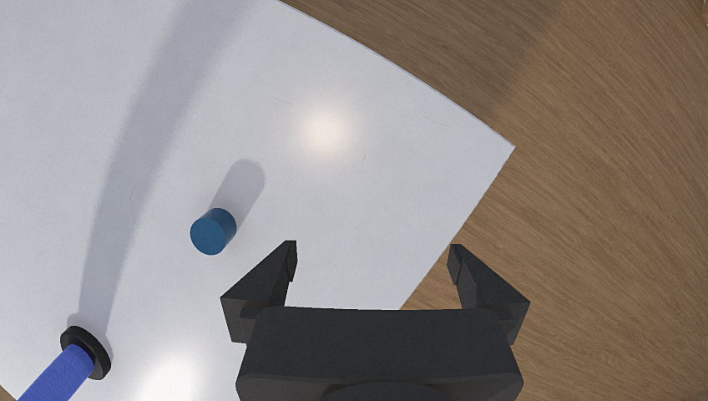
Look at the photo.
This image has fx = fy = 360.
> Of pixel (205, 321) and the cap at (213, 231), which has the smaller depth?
the cap at (213, 231)
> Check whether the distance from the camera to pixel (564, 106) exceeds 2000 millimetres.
No
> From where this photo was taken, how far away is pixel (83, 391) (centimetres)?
42.8 centimetres or so.
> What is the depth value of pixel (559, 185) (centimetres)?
About 116.0 centimetres.
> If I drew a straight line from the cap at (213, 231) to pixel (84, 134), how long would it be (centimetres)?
roughly 19.3 centimetres
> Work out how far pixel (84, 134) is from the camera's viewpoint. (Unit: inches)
Maybe 11.9 inches.
